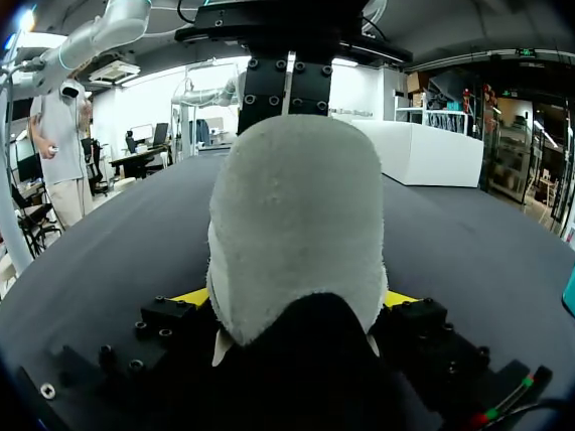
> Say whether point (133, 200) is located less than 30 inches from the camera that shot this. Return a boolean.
True
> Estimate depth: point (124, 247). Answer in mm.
Depth: 195 millimeters.
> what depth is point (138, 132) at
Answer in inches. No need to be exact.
Roughly 157 inches.
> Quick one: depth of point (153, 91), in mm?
That's 3758 millimeters.
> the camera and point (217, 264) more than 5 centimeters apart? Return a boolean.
True
